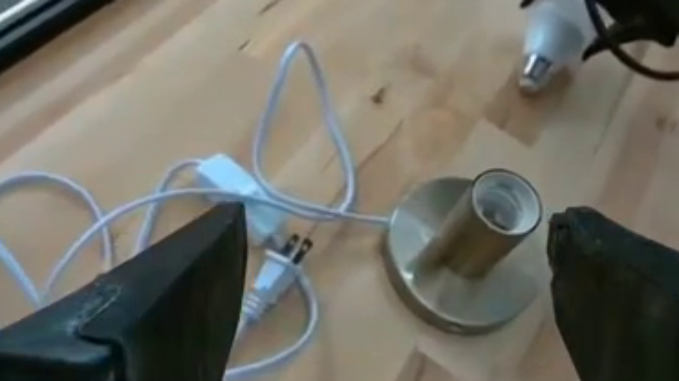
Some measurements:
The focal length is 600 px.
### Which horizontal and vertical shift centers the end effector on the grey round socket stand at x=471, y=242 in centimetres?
Right by 5.7 cm, down by 11.3 cm

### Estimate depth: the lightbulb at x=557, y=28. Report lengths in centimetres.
46.8 cm

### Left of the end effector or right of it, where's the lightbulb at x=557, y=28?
Right

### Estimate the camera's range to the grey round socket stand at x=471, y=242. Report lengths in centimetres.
32.3 cm

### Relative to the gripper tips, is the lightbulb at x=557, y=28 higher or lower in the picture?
Higher

